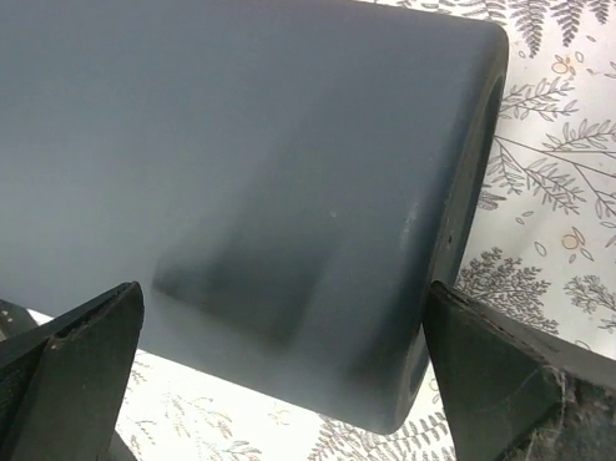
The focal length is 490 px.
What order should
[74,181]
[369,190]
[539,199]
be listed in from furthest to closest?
[539,199] → [74,181] → [369,190]

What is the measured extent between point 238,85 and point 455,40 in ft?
0.210

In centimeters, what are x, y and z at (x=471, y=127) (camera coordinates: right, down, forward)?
(4.4, -2.8, 13.5)

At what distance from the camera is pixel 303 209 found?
13.5cm

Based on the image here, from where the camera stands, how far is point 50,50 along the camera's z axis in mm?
164

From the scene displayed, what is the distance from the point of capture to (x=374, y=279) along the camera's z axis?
129mm

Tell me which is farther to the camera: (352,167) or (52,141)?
(52,141)

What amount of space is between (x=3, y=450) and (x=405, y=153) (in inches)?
4.26

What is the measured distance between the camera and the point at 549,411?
3.15 inches

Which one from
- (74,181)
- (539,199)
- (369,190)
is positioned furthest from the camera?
(539,199)

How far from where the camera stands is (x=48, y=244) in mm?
162

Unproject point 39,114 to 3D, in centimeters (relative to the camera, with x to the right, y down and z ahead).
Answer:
(-9.1, -3.9, 16.0)

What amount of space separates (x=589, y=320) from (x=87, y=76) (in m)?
0.244

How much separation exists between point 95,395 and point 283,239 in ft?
0.203

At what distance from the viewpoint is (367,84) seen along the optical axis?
13.8 cm

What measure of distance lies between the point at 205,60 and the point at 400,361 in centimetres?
10.7

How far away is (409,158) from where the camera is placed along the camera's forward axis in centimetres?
13.0

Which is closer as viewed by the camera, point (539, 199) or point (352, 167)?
point (352, 167)

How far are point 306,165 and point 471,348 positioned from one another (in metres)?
0.063

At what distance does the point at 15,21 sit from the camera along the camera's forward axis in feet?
0.562

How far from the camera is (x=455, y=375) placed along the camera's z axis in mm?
123

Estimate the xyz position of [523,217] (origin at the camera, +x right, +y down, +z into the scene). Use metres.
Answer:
(0.114, -0.007, 0.263)
